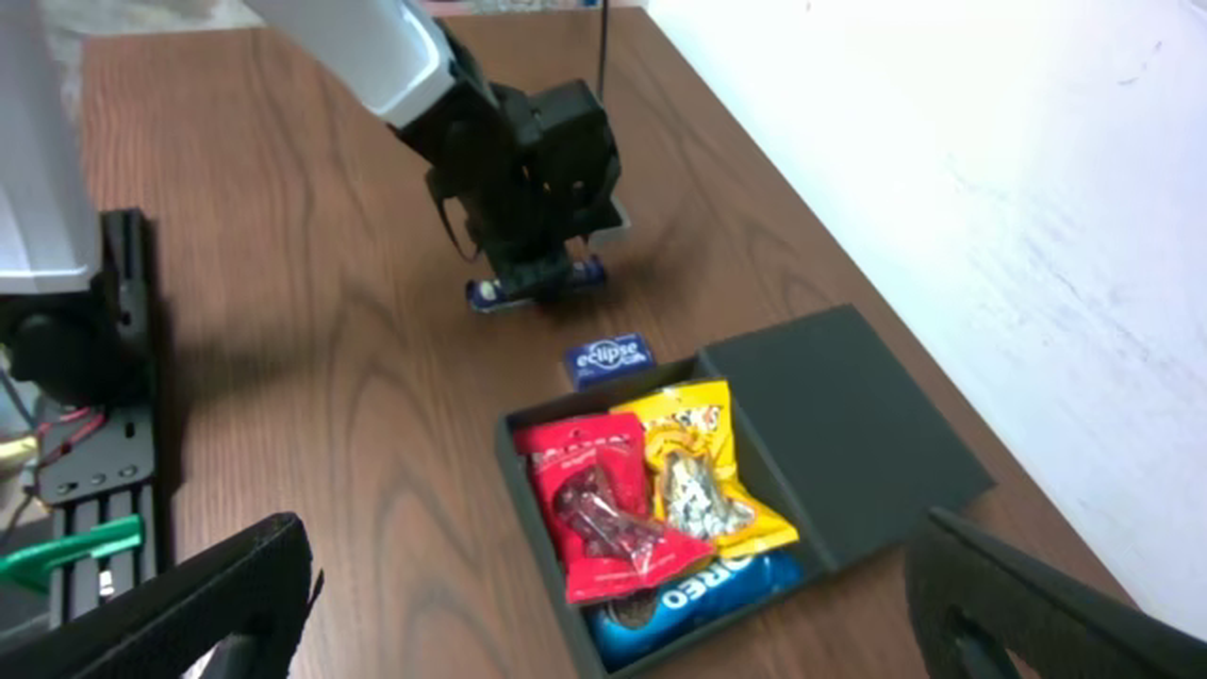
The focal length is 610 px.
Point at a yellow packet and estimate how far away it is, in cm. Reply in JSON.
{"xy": [706, 506], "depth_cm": 46.5}
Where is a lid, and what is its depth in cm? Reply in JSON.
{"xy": [864, 449], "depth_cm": 49.5}
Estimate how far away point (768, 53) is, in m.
0.850
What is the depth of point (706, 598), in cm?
44.8
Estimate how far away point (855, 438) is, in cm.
49.9
